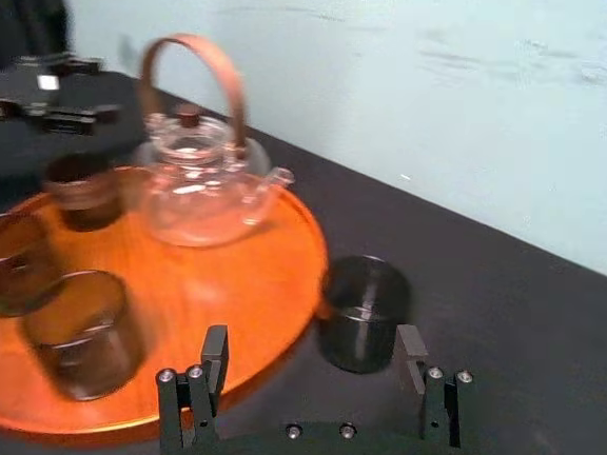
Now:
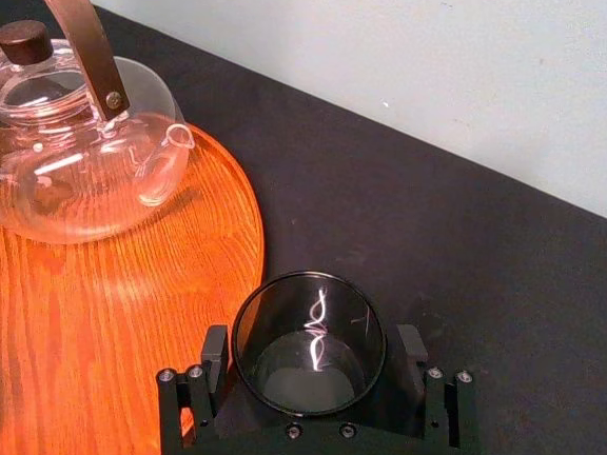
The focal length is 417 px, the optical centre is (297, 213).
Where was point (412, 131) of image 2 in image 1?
[426, 196]
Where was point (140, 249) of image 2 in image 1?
[236, 254]
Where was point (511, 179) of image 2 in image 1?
[499, 230]
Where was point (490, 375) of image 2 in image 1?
[482, 344]
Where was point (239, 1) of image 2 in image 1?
[302, 102]
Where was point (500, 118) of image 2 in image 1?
[488, 186]
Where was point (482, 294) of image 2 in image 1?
[476, 298]
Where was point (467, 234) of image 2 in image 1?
[466, 262]
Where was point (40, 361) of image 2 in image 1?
[172, 316]
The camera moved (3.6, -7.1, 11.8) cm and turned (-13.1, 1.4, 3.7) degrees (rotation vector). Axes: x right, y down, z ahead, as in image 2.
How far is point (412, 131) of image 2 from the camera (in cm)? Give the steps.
In image 1: (426, 196)
Lens distortion: small
Corrected for the turn = (426, 196) rotated by (13.1, -1.4, -3.7) degrees = (415, 90)
Shift in y = 90 − 131 = -41 px
Pixels from centre = 90 − 213 = -123 px
Depth = (focal length × move down − pixels from centre × move ahead) / shift = (417 × (-7.1) − (-123) × 11.8) / (-41) = (-2960.7 − (-1451.4)) / (-41) = -1509.3 / (-41) = 36.8 cm
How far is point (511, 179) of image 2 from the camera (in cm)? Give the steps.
In image 1: (499, 230)
Lens distortion: small
Corrected for the turn = (499, 230) rotated by (13.1, -1.4, -3.7) degrees = (488, 121)
Shift in y = 121 − 179 = -58 px
Pixels from centre = 121 − 213 = -92 px
Depth = (focal length × move down − pixels from centre × move ahead) / shift = (417 × (-7.1) − (-92) × 11.8) / (-58) = (-2960.7 − (-1085.6)) / (-58) = -1875.1 / (-58) = 32.3 cm
